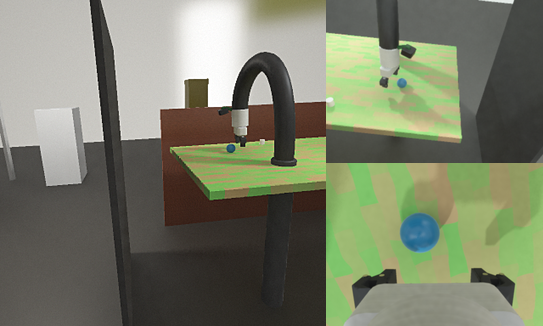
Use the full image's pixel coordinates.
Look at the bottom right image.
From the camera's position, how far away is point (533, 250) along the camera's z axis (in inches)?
7.41

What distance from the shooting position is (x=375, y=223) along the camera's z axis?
0.580 feet

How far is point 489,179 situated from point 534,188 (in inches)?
2.08

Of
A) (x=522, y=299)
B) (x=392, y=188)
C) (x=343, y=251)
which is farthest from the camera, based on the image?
(x=522, y=299)

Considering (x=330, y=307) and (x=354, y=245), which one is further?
(x=330, y=307)

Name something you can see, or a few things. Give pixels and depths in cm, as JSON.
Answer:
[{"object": "ball", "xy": [419, 232], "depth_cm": 13.7}]

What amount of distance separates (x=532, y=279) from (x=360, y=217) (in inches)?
9.29

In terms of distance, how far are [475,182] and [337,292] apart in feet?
0.750

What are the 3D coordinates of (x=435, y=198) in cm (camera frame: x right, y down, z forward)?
(0.1, -5.2, 16.9)

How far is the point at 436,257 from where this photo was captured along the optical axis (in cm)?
19.0

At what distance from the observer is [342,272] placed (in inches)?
7.69

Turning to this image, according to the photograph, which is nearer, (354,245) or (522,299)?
(354,245)

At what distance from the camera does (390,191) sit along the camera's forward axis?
16.7 centimetres

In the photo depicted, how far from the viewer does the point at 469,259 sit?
0.191 meters

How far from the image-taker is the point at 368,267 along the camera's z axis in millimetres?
193

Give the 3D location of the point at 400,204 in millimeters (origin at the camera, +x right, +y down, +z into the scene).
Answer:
(-40, -47, 171)

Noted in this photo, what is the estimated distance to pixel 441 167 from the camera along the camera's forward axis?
160mm

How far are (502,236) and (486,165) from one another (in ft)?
0.275
